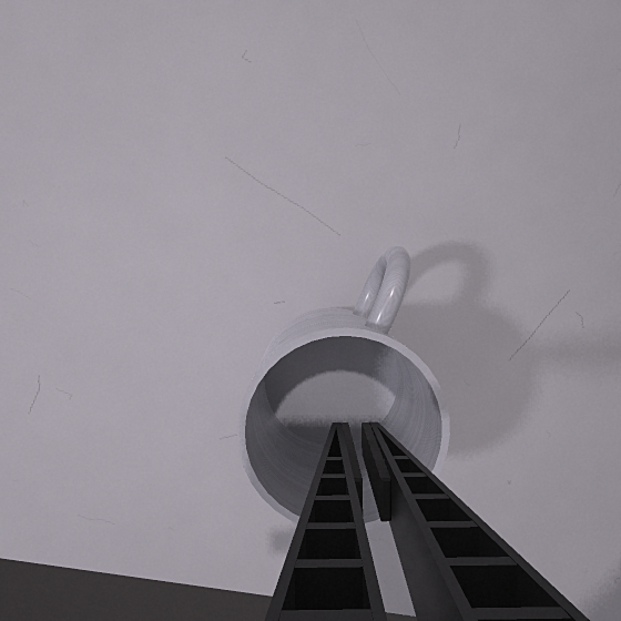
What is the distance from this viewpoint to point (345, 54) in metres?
0.209

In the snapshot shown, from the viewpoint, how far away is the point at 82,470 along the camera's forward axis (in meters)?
0.230

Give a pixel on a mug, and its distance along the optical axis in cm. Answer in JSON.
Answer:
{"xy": [339, 393], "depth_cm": 22.3}

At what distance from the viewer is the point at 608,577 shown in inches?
9.50

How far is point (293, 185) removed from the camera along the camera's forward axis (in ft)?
0.706

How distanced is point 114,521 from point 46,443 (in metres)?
0.061

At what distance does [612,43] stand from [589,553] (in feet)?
0.948

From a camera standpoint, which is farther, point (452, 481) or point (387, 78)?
point (452, 481)

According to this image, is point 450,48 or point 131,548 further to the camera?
point 131,548

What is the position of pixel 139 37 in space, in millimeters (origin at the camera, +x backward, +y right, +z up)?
(-206, -89, 142)

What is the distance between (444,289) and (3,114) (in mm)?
254

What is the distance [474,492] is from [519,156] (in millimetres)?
192

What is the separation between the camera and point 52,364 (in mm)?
224

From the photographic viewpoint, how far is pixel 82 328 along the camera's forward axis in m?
0.222

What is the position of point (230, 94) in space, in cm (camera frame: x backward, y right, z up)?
(-21.0, -4.2, 11.4)

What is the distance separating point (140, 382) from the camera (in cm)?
22.5

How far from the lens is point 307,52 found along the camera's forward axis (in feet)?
0.683
